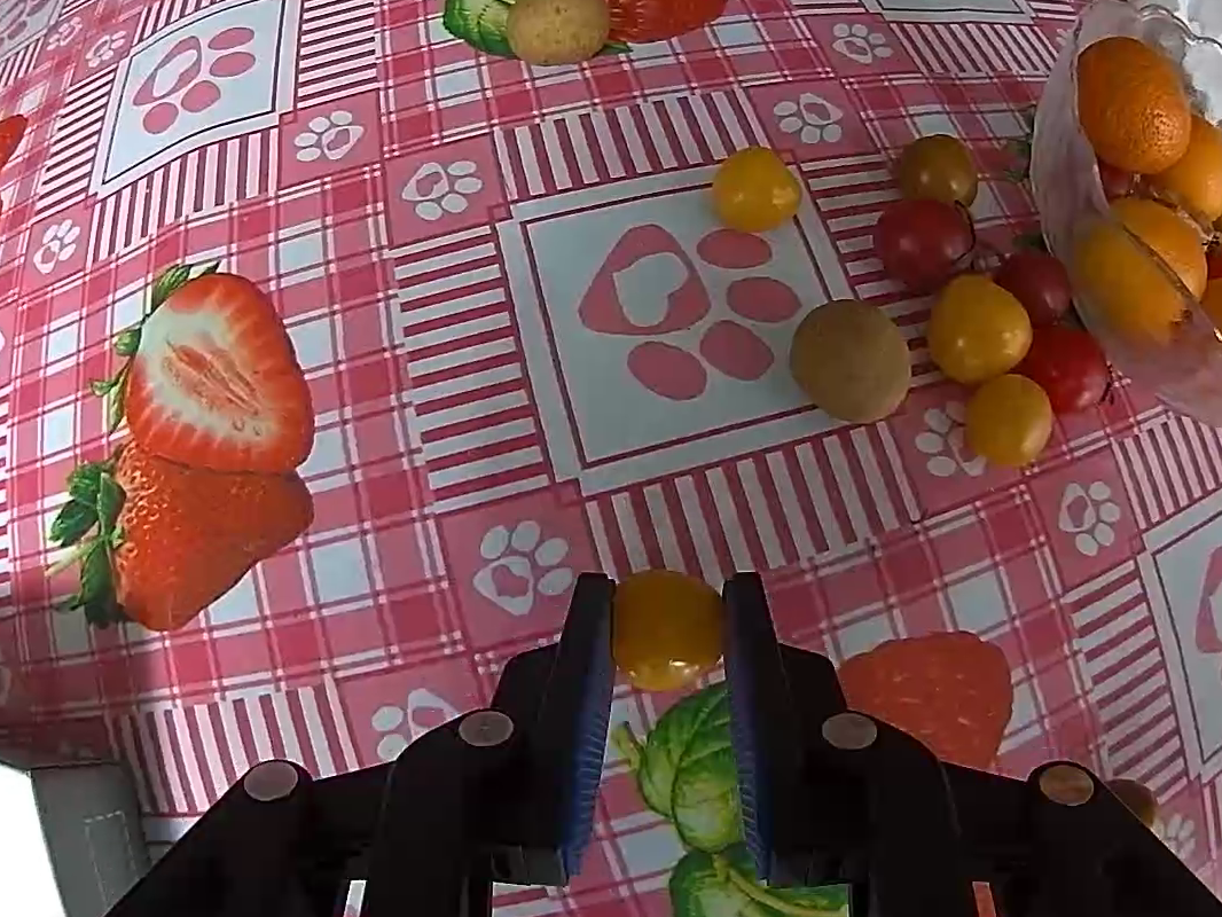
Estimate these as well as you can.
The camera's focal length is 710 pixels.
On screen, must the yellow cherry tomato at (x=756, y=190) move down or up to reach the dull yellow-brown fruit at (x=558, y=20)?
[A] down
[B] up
B
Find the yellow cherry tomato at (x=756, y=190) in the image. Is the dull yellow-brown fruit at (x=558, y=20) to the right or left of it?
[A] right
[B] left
B
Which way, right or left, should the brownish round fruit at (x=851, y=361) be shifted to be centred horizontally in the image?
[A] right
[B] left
B
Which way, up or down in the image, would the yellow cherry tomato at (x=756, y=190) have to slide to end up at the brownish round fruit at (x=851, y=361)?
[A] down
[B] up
A
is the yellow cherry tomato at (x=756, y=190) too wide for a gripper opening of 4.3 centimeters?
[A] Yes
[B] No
B
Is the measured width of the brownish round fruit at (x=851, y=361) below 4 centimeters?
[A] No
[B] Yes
B
